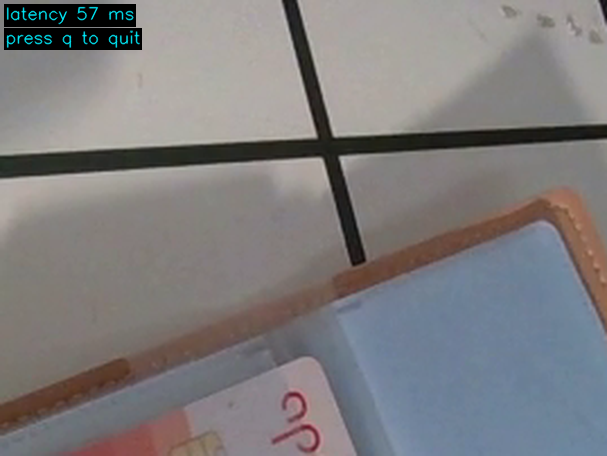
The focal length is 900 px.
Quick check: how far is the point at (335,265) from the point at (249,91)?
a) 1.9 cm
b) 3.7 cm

b

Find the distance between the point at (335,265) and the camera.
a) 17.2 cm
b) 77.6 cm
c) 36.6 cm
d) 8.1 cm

a

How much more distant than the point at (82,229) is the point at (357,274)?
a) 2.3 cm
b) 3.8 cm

a

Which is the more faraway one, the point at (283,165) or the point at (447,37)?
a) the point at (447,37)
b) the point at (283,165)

a

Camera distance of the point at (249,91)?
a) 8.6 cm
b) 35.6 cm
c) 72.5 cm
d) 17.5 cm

d

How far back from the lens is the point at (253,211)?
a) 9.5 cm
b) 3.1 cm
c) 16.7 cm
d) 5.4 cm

c

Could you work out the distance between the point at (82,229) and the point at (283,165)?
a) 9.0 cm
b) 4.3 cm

b

